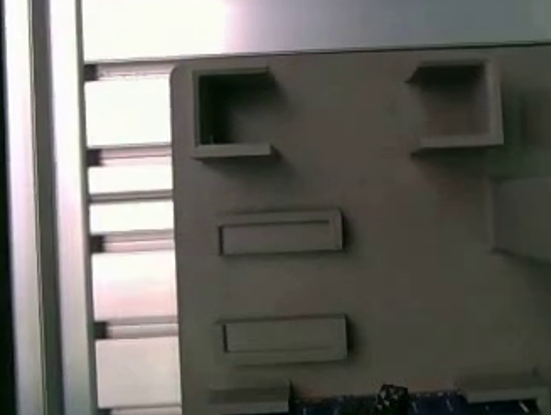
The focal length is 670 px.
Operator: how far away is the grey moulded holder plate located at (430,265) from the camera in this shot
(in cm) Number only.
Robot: 29.9
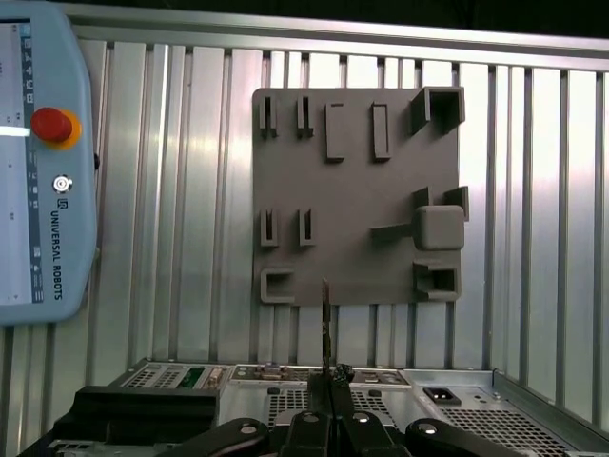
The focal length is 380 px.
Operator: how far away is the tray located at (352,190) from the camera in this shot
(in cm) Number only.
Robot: 37.6
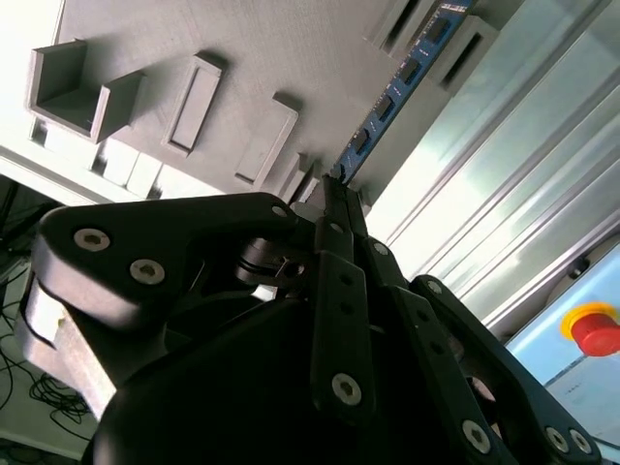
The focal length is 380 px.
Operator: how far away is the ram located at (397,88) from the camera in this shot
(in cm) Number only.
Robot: 15.7
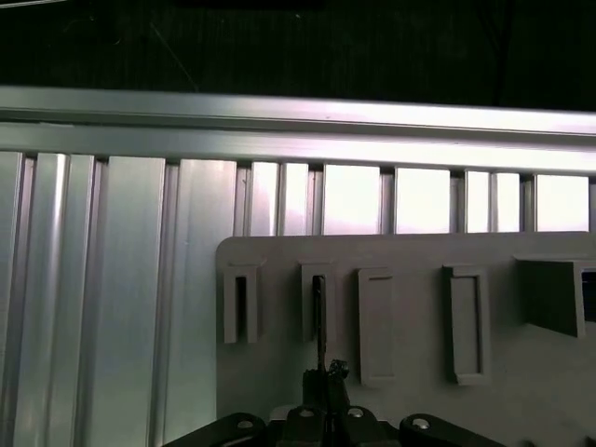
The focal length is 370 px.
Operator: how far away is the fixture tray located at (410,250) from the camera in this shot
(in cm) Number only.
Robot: 19.5
